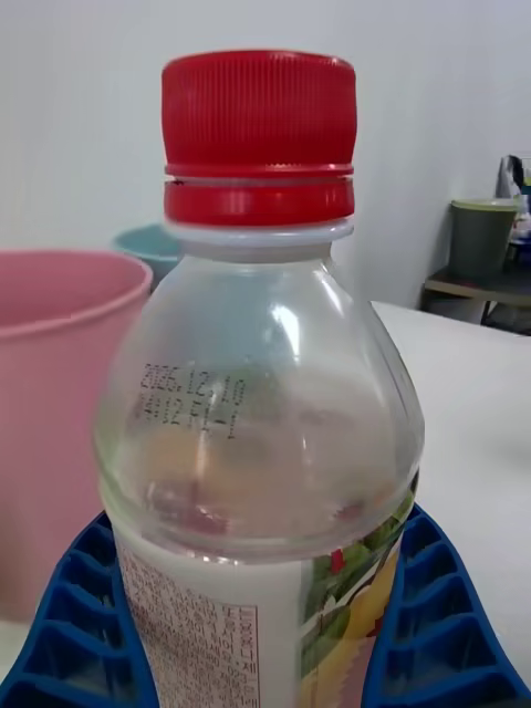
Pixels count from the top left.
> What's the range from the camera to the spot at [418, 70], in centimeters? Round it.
about 93 cm
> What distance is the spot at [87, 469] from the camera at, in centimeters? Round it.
about 26 cm
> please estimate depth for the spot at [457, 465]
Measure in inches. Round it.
about 18 in
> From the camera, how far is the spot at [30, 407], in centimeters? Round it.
about 22 cm
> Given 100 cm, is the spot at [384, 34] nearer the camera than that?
yes
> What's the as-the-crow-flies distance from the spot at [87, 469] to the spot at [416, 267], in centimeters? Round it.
about 123 cm
